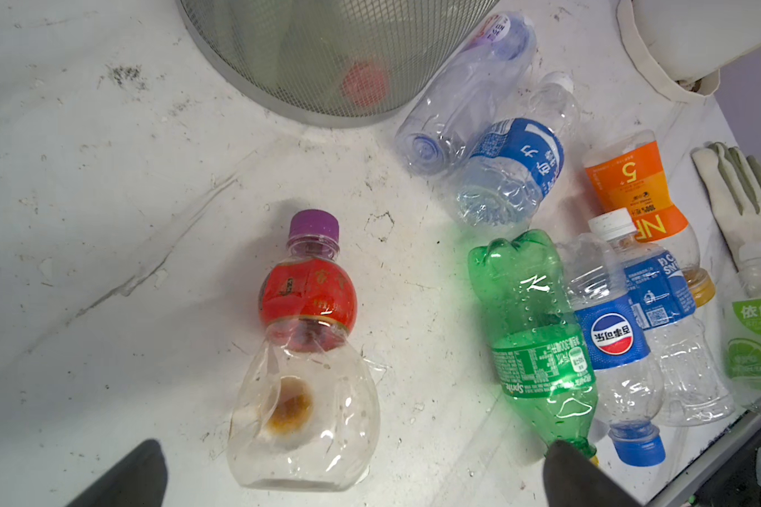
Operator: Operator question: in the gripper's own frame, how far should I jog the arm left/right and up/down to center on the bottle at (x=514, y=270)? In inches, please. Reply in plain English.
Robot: To line the gripper up with the bottle at (x=514, y=270) in its own frame, it should move 4.2 inches to the right and 1.4 inches down.
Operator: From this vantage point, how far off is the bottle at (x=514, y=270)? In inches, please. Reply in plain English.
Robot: The depth of the bottle at (x=514, y=270) is 9.8 inches.
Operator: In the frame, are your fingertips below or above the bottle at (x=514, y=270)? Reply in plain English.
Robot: In the frame, the fingertips are below the bottle at (x=514, y=270).
